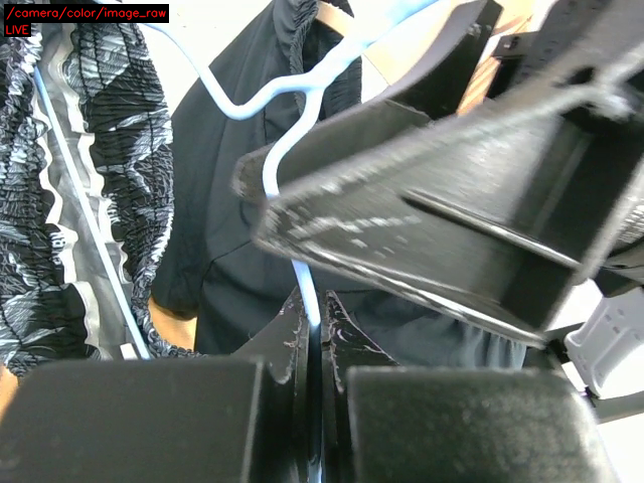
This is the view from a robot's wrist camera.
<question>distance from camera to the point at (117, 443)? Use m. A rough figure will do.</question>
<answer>Maybe 0.03 meters.</answer>
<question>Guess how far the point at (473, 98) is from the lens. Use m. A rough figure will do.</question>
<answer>0.16 meters.</answer>
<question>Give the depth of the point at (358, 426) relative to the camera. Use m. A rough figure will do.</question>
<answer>The point at (358, 426) sits about 0.03 meters away.</answer>
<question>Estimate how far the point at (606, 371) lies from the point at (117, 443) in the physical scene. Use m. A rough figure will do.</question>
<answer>Approximately 0.41 meters.</answer>
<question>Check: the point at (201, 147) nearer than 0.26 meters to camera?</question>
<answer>no</answer>
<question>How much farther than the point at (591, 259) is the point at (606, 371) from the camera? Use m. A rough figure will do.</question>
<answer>Around 0.24 meters deeper.</answer>
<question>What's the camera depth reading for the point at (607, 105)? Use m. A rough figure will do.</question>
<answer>Looks like 0.08 meters.</answer>
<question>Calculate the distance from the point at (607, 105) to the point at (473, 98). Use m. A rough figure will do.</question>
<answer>Around 0.08 meters, point to point.</answer>
